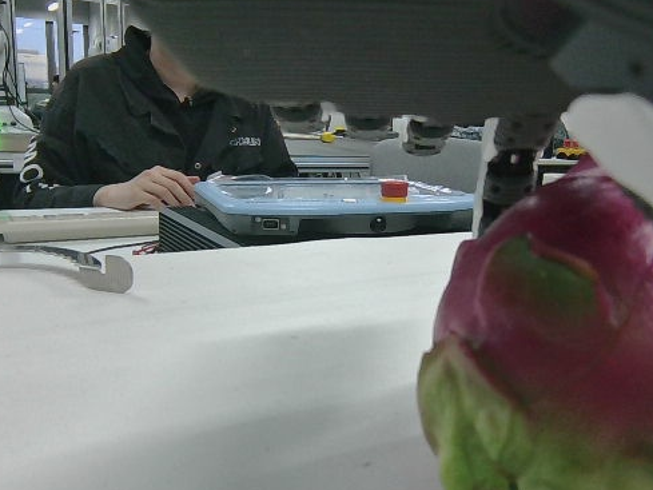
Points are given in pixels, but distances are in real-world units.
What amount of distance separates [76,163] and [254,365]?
1.08 meters

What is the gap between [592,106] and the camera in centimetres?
8.4

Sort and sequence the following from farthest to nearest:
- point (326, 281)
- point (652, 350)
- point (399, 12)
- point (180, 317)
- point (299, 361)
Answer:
point (326, 281)
point (180, 317)
point (299, 361)
point (652, 350)
point (399, 12)

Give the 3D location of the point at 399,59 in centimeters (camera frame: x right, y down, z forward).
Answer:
(1.0, -2.6, 8.8)

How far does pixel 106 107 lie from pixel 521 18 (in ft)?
4.14

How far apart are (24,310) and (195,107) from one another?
40.93 inches

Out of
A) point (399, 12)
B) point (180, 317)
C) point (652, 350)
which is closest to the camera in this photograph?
point (399, 12)

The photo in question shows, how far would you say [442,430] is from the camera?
122 millimetres

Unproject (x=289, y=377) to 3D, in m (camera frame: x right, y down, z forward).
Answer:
(-0.016, 0.055, 0.259)

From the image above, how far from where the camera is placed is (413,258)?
475mm

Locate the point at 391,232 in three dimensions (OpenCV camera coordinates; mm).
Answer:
(68, -12, 636)

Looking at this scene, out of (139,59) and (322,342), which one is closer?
(322,342)

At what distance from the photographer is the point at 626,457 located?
103mm

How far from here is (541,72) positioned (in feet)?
0.29

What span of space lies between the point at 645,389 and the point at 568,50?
6.4cm

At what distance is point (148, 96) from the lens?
1.27m

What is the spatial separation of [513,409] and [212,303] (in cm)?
25.8

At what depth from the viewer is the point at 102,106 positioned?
48.46 inches

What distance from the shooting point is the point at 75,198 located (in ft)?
3.77

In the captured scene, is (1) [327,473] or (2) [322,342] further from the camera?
(2) [322,342]

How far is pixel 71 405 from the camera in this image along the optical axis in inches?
9.05

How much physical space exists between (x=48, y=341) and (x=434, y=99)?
249mm

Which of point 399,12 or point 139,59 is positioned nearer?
point 399,12
